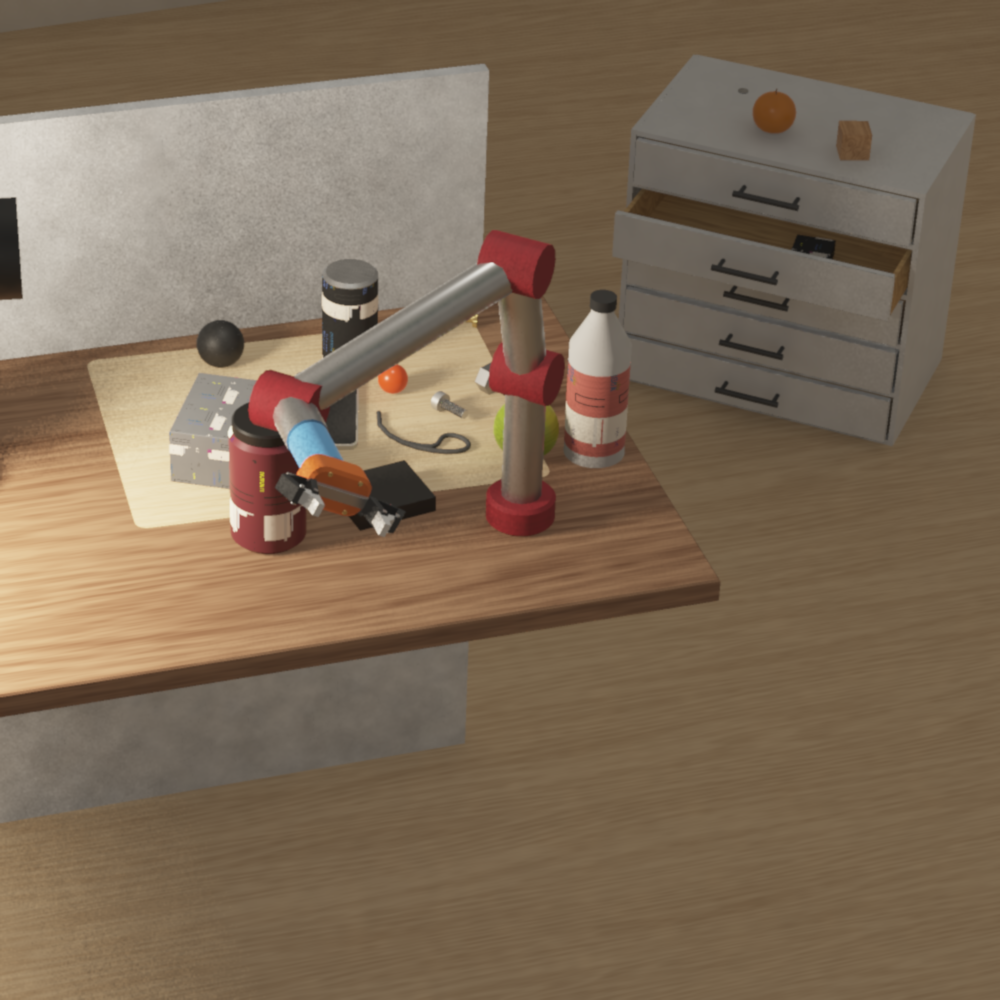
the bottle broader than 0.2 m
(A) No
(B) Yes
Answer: A
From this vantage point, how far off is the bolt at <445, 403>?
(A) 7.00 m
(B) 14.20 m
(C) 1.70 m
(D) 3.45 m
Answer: D
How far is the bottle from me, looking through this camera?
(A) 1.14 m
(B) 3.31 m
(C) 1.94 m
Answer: B
